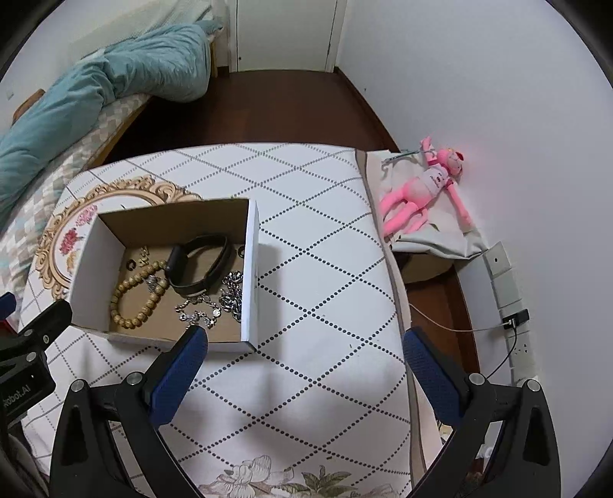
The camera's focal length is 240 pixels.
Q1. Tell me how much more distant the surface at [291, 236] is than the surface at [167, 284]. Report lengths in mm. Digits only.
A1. 47

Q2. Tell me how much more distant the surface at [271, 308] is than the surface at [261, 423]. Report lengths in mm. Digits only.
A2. 52

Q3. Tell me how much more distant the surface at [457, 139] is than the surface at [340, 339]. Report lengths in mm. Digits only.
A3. 364

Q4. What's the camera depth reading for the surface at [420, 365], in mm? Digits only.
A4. 86

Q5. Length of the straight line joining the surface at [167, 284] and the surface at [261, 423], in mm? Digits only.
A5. 165

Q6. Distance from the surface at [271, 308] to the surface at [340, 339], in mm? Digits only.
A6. 73

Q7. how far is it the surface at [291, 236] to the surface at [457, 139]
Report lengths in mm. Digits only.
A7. 706

